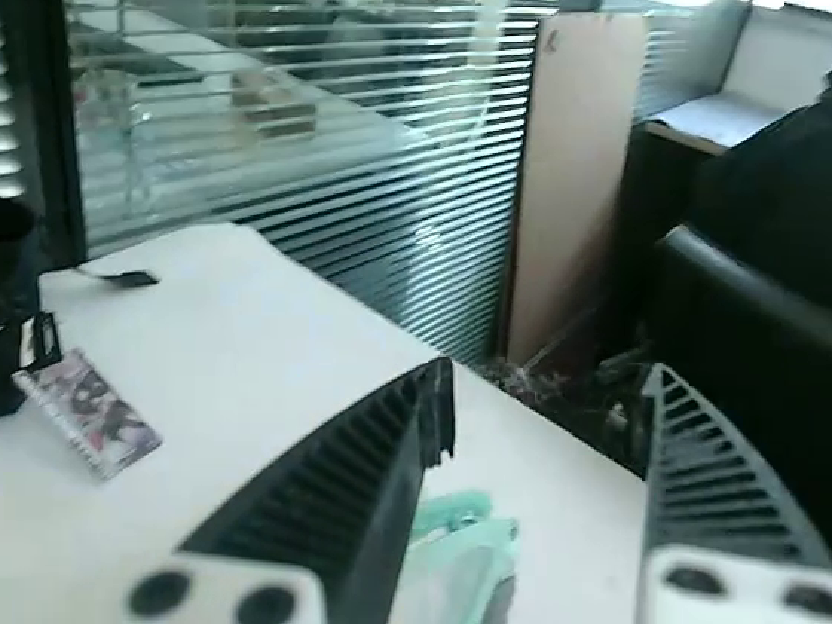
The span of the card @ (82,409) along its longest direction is 0.094 m.
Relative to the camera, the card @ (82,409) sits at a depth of 0.478 m.
